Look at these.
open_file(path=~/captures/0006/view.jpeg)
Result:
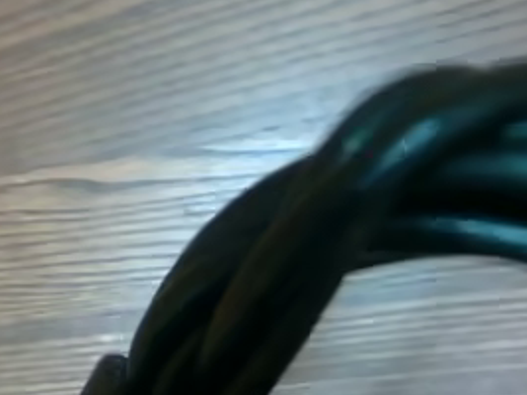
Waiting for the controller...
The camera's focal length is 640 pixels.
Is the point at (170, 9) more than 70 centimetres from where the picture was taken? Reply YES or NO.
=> NO
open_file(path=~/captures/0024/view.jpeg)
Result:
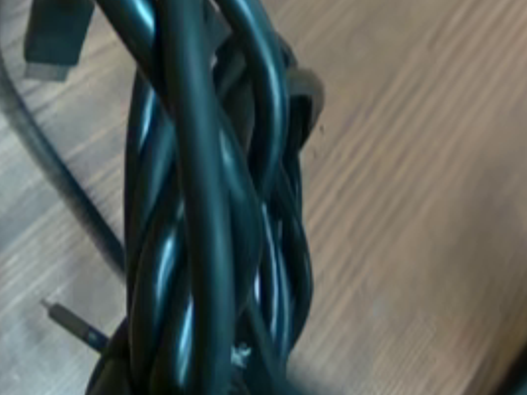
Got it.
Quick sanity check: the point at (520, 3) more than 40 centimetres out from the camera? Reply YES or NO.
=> YES
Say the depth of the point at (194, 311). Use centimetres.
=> Somewhere near 8.3 centimetres.
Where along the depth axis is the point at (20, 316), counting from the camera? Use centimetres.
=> Looks like 28.5 centimetres.
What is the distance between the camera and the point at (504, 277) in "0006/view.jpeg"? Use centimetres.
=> 30.4 centimetres, roughly.
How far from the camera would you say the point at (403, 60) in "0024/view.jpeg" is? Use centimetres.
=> I'd say 43.3 centimetres.
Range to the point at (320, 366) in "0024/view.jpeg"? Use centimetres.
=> The point at (320, 366) in "0024/view.jpeg" sits about 37.4 centimetres away.
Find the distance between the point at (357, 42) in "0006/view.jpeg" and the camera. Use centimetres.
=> I'd say 31.9 centimetres.
